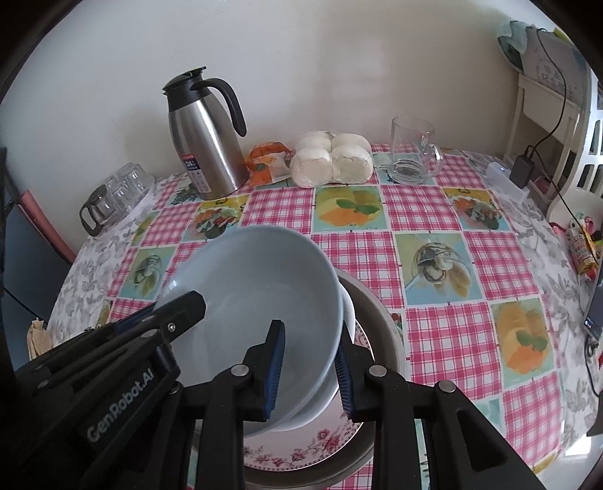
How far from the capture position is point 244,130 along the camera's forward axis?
360 mm

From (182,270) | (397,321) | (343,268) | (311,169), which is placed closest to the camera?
(182,270)

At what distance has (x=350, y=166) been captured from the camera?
0.372 m

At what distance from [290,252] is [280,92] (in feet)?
1.683

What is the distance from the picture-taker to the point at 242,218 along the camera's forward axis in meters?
0.398

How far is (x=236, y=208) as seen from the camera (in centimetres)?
42.1

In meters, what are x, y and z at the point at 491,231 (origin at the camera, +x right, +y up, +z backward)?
(0.315, 0.058, -0.298)

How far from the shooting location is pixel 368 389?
0.229 ft

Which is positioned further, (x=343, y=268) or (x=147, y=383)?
(x=343, y=268)

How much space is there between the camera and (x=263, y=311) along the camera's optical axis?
0.140m

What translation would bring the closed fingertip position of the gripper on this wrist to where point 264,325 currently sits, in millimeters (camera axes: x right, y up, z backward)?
(-26, 0, -7)

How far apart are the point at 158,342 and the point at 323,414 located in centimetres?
16.7

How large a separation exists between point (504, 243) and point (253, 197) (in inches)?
18.53

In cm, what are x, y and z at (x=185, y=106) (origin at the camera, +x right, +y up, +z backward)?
(-21.5, 28.5, -30.0)

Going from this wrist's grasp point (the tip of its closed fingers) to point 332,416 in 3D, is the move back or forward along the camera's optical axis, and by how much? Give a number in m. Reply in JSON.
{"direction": "forward", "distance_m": 0.043}

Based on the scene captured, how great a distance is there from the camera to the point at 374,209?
359mm

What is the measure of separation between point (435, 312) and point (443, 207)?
0.198m

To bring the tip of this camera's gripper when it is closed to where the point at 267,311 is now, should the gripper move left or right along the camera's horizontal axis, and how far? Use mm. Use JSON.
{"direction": "left", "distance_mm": 25}

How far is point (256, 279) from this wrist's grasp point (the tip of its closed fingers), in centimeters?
4.6

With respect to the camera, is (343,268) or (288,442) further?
(343,268)

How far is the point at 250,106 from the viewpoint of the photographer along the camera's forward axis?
46.7 centimetres

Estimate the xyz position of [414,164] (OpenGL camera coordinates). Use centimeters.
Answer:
(19.5, 18.3, -35.5)

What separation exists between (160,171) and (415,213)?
0.735 meters

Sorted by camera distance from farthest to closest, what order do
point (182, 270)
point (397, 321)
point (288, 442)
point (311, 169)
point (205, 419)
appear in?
point (311, 169) → point (397, 321) → point (288, 442) → point (182, 270) → point (205, 419)

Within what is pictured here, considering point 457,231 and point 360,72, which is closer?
point 457,231

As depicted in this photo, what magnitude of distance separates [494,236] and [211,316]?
417mm

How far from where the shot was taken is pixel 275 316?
0.447ft
